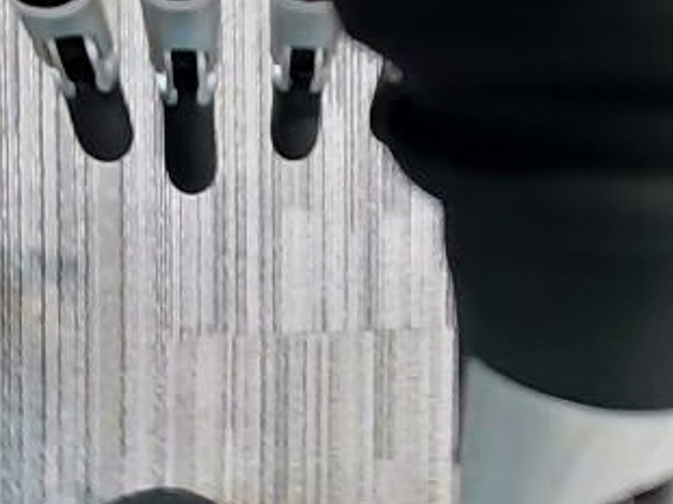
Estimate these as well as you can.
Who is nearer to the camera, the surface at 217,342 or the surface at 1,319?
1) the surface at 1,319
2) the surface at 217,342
1
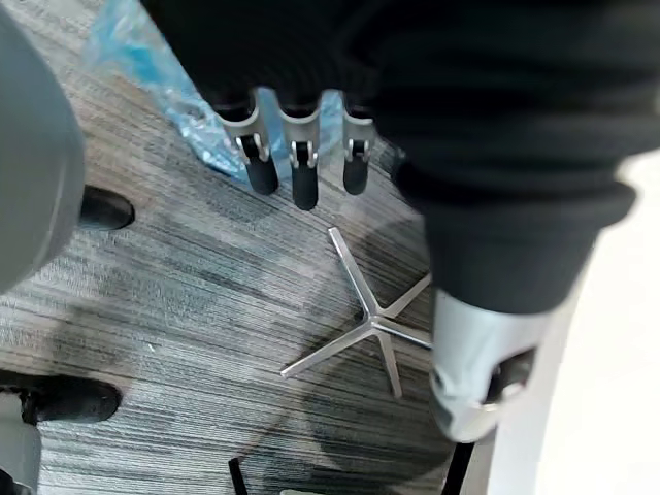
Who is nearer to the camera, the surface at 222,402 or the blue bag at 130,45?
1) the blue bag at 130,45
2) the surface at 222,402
1
